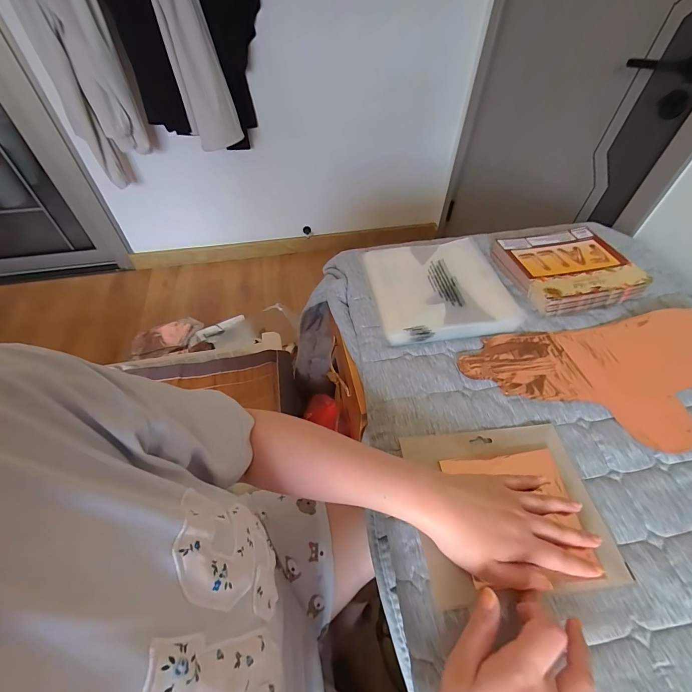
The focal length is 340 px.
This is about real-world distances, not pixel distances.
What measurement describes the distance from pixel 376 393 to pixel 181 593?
0.307m

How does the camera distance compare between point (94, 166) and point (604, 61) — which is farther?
point (604, 61)

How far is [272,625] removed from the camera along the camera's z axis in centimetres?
27.2

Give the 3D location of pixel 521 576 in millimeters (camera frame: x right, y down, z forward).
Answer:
(156, 204, 299)

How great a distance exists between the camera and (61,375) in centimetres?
21.9

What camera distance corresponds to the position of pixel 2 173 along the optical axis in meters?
1.643

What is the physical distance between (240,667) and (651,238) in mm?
1094

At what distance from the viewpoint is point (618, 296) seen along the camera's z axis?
556 millimetres

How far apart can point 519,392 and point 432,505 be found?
0.723 feet

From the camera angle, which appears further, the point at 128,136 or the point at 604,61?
the point at 604,61

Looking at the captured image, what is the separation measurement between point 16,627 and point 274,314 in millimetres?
1051

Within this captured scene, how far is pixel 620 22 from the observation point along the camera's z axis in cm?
127.9

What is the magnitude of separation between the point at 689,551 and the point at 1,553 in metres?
0.548

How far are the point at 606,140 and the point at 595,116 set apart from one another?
2.672 ft

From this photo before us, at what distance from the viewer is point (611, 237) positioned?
0.682 meters

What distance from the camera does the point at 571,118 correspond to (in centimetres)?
150.5

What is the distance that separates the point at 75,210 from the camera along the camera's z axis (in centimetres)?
135.8

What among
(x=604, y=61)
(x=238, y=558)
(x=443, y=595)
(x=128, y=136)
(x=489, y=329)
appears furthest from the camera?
(x=604, y=61)

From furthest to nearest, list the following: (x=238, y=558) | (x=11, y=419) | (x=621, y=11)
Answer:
(x=621, y=11) → (x=238, y=558) → (x=11, y=419)

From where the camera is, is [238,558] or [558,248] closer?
[238,558]

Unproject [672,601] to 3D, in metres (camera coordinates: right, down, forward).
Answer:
(0.304, 0.237, 0.313)

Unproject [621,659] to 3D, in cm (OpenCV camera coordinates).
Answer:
(23.5, 26.8, 28.8)

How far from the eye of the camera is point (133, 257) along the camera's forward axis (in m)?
1.555
